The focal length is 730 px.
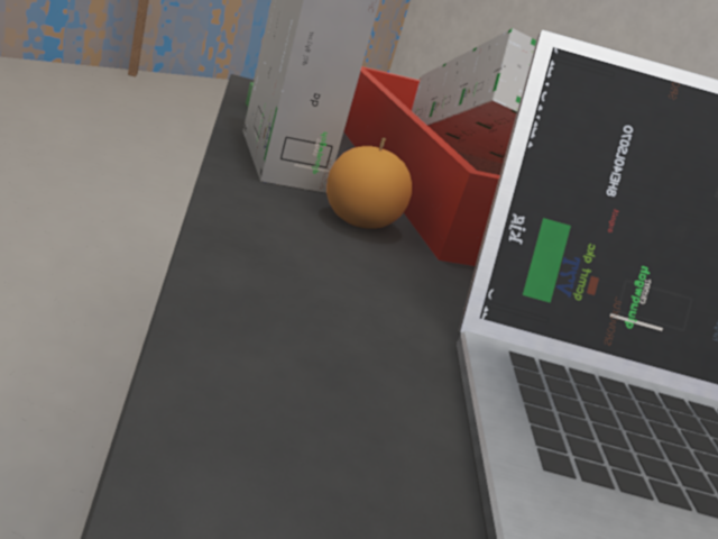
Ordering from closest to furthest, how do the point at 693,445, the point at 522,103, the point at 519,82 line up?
the point at 693,445, the point at 522,103, the point at 519,82

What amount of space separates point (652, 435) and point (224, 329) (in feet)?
0.788

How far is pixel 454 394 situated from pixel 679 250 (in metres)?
0.179

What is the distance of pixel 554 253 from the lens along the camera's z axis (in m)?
0.467

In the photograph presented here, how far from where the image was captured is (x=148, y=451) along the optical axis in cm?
30.0

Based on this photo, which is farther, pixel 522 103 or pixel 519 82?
pixel 519 82

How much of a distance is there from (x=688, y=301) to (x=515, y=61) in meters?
0.271

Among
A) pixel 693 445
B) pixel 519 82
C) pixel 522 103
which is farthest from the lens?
pixel 519 82

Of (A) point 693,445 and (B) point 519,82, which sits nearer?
(A) point 693,445

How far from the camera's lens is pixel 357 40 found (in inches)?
23.85

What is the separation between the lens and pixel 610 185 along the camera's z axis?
471 mm

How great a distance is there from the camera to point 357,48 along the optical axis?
609 mm

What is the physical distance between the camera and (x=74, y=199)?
2.059m

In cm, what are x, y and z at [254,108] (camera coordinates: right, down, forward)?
(-10.4, -16.0, 72.3)

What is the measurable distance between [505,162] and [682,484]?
0.210 meters

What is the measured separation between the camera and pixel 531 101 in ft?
1.539

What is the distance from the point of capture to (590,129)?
0.471 m

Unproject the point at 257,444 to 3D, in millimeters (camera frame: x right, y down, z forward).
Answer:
(-45, 78, 325)

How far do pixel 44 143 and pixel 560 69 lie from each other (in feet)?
7.441

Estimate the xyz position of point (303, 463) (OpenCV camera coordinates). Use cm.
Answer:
(-2.5, 8.6, 32.3)

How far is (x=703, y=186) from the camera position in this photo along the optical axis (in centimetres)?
47.6

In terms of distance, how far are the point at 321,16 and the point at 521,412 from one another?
0.361 metres
